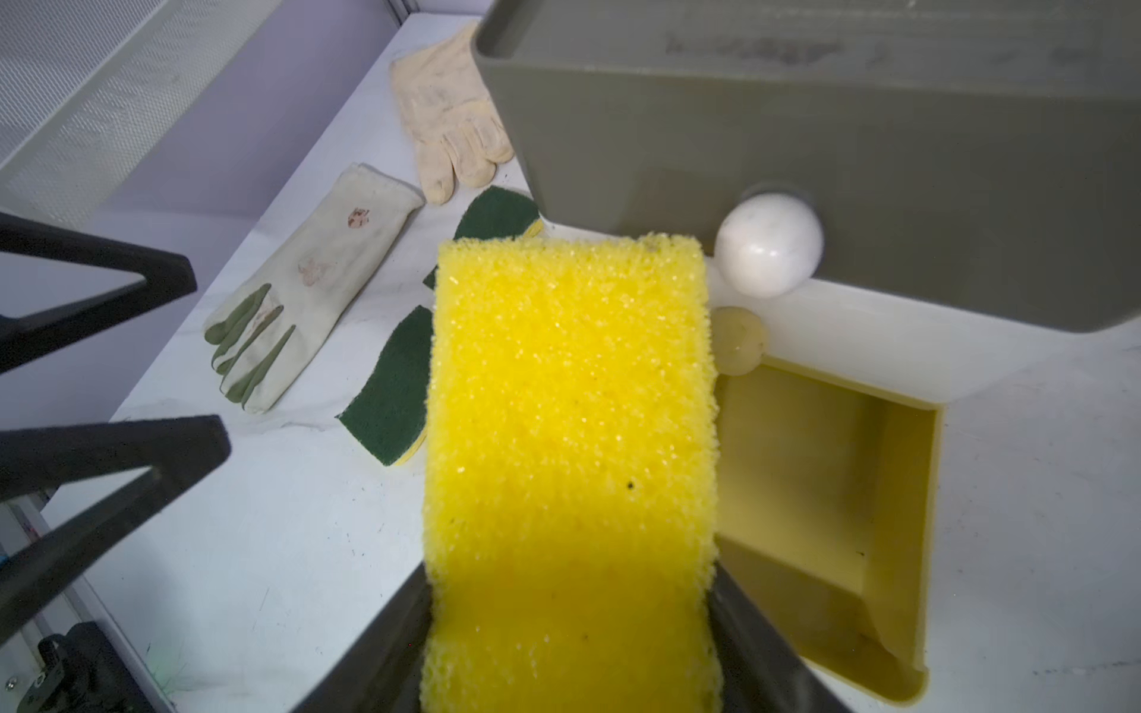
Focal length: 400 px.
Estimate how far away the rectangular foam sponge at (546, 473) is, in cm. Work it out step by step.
True size ≈ 6.4 cm
Endpoints: (425, 473), (715, 473)
Size in the image = 715 - 425 = 290 px
Distance from the camera = focal length * true size / size in the image = 400 * 6.4 / 290 = 8.8 cm
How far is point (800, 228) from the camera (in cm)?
10.8
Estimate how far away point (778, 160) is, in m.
0.11
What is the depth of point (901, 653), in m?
0.17
